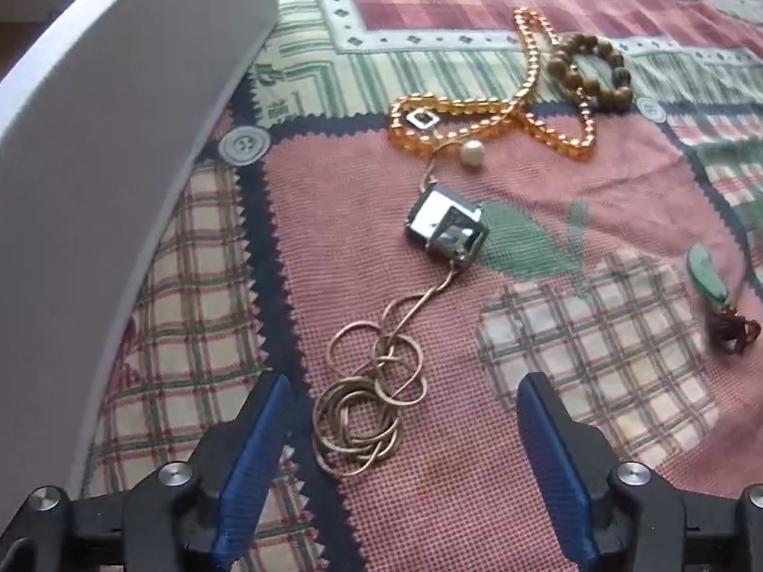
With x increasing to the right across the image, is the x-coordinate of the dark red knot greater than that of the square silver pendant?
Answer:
Yes.
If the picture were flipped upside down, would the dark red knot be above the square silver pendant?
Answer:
Yes.
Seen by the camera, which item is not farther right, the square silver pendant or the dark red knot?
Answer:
The square silver pendant.
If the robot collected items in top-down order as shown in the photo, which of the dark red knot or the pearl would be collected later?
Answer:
The dark red knot.
